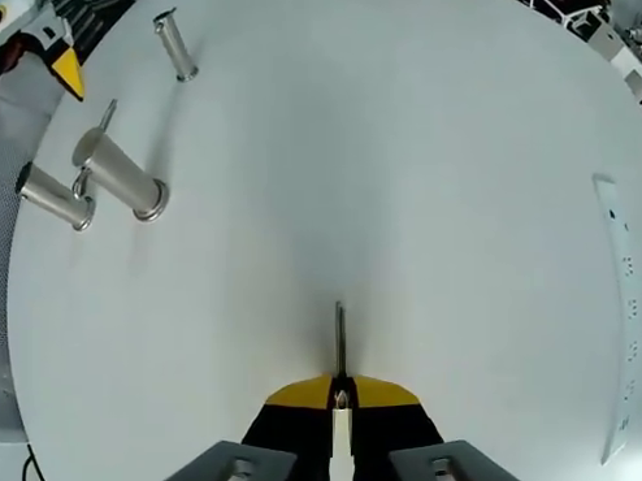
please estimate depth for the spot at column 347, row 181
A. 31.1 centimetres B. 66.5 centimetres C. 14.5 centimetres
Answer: C.
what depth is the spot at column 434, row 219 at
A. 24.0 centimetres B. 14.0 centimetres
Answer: B.
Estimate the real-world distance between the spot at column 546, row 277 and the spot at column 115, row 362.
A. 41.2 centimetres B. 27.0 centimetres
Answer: B.
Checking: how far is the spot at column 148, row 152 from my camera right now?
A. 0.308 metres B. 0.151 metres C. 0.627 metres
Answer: B.
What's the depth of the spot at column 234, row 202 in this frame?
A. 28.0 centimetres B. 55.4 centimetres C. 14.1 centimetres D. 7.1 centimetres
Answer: C.
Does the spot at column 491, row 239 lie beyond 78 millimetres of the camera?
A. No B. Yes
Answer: B.
